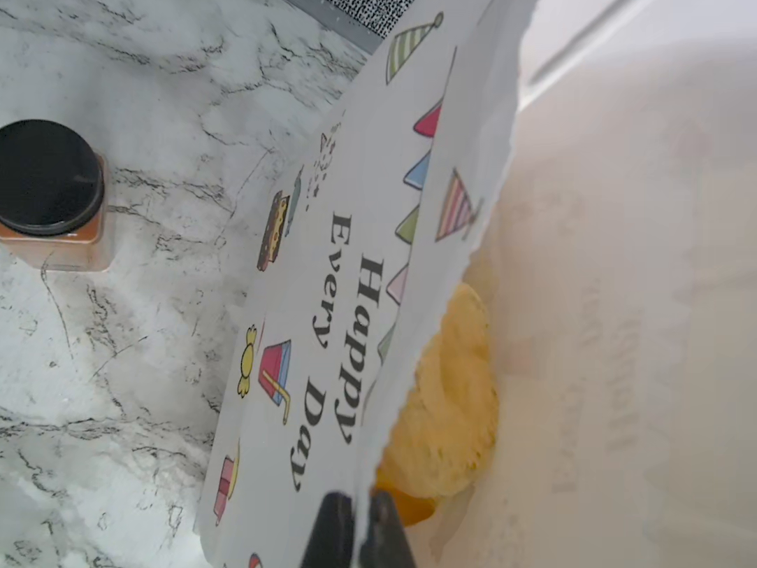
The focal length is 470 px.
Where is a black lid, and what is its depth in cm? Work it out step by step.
Position in the image: (37, 168)
Opposite edges: (20, 121), (58, 234)
Span in the image = √((58 - 20)² + (234 - 121)²) = 119 px
Actual span ≈ 4.4 cm
Depth = focal length · actual span / span in the image = 470 · 4.4 / 119 = 17.4 cm
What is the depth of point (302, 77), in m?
0.359
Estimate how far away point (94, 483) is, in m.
0.260
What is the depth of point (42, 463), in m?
0.252
